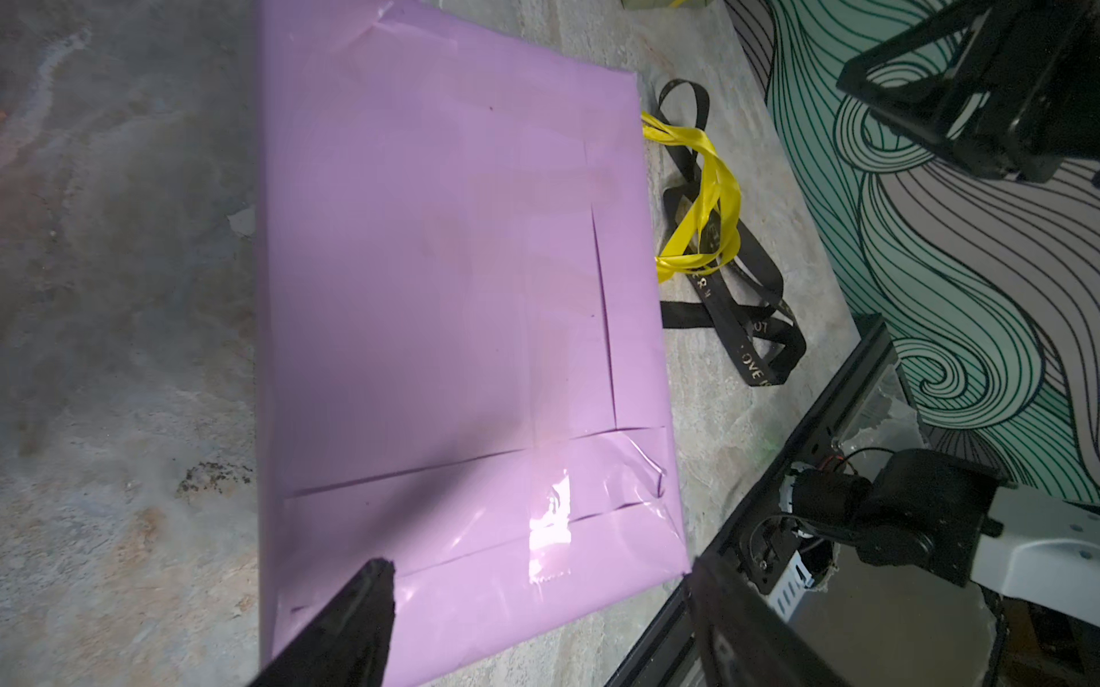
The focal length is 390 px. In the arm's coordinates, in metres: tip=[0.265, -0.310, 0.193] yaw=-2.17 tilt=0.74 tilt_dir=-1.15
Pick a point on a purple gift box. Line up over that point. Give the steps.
Purple gift box: pixel (464, 435)
Going straight down, the gripper lands at: (482, 518)
Gap right in the picture ≈ -0.008 m
Gap up in the picture ≈ 0.027 m
Picture right, in the arm's axes = (cos(yaw), sin(yaw)) = (cos(-2.17), sin(-2.17)) = (-0.564, -0.826)
Picture up, in the arm's axes = (-sin(yaw), cos(yaw)) = (0.826, -0.564)
Move = gap right × picture right + gap up × picture up = -0.008 × (-0.564, -0.826) + 0.027 × (0.826, -0.564) = (0.027, -0.009) m
New position = tip + move = (0.265, -0.310) + (0.027, -0.009) = (0.292, -0.319) m
Length of the move = √(0.027² + (-0.009)²) = 0.028 m
Lined up already (within 0.02 m)? 0.028 ≥ 0.02, so no
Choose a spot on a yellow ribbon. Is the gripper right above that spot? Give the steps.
Yellow ribbon: pixel (719, 189)
Going straight down, the gripper lands at: (482, 518)
Gap right in the picture ≈ 0.263 m
Gap up in the picture ≈ 0.234 m
Picture right, in the arm's axes = (cos(yaw), sin(yaw)) = (cos(-2.17), sin(-2.17)) = (-0.564, -0.826)
Picture up, in the arm's axes = (-sin(yaw), cos(yaw)) = (0.826, -0.564)
Move = gap right × picture right + gap up × picture up = 0.263 × (-0.564, -0.826) + 0.234 × (0.826, -0.564) = (0.045, -0.349) m
New position = tip + move = (0.265, -0.310) + (0.045, -0.349) = (0.310, -0.659) m
Length of the move = √(0.045² + (-0.349)²) = 0.352 m
Lined up (within 0.02 m)? 0.352 ≥ 0.02, so no
